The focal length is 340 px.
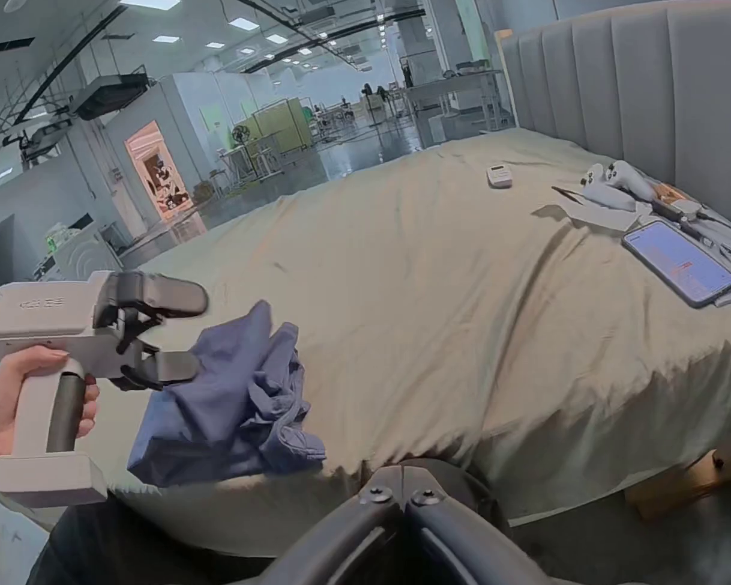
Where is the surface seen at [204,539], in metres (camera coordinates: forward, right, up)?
(0.335, -0.220, -0.309)

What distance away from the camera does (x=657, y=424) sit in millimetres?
217

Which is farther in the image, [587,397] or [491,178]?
[491,178]

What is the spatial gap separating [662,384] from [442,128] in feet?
13.196

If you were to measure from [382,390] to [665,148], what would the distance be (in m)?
0.651

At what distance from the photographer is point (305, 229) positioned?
81.6 centimetres

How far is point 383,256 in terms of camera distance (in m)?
0.558

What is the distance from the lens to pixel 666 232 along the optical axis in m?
0.343

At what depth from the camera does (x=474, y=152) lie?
0.945 metres

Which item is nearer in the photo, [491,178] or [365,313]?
[365,313]

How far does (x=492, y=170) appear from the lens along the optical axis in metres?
0.733

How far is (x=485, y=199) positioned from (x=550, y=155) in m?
0.298

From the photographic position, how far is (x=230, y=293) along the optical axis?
2.160 feet

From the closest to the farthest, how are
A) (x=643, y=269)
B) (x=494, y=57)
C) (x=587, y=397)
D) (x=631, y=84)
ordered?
(x=587, y=397)
(x=643, y=269)
(x=631, y=84)
(x=494, y=57)

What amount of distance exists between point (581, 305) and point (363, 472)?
0.915 feet

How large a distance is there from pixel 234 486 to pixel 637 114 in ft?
2.842

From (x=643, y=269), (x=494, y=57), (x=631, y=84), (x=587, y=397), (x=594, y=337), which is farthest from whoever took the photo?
(x=494, y=57)

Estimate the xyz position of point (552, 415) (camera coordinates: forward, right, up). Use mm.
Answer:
(232, 149, -97)

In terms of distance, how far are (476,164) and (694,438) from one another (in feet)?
2.603

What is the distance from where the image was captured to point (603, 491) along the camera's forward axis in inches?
9.61

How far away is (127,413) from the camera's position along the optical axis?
1.426 ft

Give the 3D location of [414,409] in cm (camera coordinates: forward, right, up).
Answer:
(28.6, 4.2, -10.3)

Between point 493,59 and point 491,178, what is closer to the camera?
point 491,178
